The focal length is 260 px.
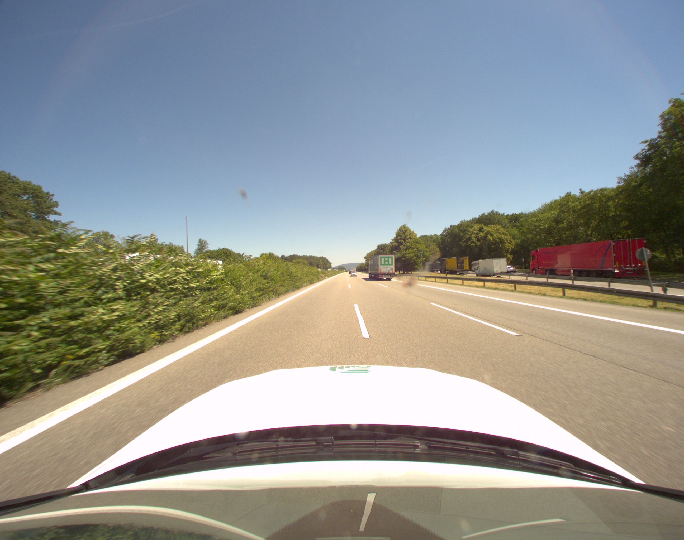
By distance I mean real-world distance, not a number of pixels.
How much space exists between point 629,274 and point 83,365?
37597 mm

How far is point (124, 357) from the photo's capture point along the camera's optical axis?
4644 mm

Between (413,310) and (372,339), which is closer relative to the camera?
(372,339)

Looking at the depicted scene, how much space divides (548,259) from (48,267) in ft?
151

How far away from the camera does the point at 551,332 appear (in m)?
6.06

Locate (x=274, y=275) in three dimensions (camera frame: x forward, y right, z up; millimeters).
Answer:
(15117, -4244, -428)

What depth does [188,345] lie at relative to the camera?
546 cm

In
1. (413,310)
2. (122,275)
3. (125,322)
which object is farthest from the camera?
(413,310)

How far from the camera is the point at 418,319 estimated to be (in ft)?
25.8

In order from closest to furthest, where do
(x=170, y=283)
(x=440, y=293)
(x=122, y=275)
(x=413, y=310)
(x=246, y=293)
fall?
(x=122, y=275) < (x=170, y=283) < (x=413, y=310) < (x=246, y=293) < (x=440, y=293)

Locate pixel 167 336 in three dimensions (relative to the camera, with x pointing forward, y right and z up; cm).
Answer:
(575, -404, -151)

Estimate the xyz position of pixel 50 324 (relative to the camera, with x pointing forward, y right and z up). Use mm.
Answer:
(3687, -4273, -795)

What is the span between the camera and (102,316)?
4426mm

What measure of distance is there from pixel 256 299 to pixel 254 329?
5084 millimetres

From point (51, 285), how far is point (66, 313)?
46 centimetres

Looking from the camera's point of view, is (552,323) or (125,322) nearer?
(125,322)

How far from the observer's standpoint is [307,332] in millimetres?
6367

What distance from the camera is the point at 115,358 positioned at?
173 inches

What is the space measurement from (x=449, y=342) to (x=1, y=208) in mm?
61151

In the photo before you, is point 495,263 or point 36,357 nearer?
point 36,357

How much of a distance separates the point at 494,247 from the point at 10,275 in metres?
82.6

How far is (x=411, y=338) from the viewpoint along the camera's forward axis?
566cm

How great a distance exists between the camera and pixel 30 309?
3.62 meters
